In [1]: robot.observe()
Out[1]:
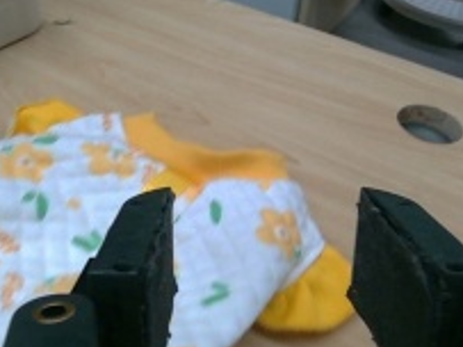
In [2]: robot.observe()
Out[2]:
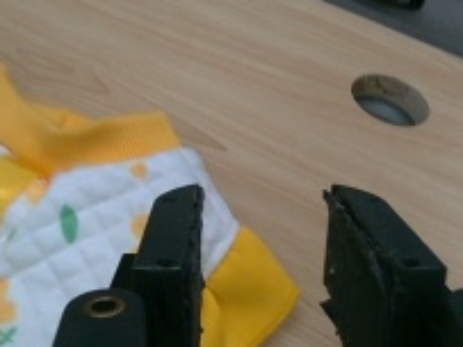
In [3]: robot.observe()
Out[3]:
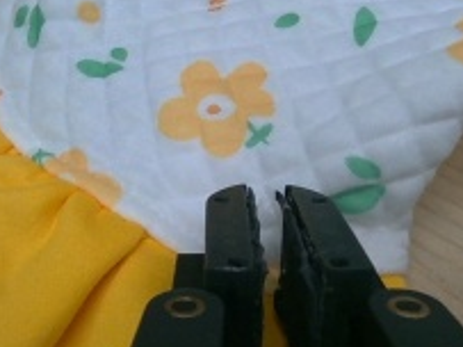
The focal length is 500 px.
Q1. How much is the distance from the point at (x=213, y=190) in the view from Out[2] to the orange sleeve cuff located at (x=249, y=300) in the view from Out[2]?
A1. ~4.9cm

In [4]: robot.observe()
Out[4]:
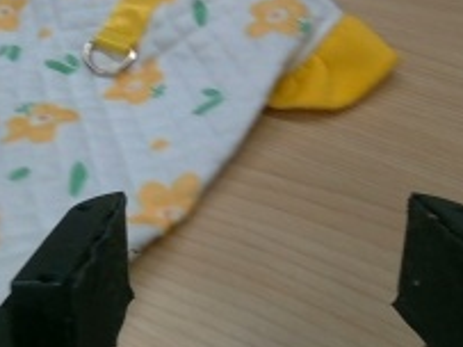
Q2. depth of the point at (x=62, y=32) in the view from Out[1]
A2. ~43.8cm

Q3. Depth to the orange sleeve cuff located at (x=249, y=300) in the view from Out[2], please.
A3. ~18.2cm

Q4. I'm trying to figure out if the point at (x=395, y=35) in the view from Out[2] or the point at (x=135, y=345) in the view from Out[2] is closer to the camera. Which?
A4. the point at (x=135, y=345) in the view from Out[2]

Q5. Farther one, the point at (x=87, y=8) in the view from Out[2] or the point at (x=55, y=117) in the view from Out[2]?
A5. the point at (x=87, y=8) in the view from Out[2]

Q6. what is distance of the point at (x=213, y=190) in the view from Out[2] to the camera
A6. ~20.7cm

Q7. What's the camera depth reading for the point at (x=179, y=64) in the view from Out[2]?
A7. ~29.3cm

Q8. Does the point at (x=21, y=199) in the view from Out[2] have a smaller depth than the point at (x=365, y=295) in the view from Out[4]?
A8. no

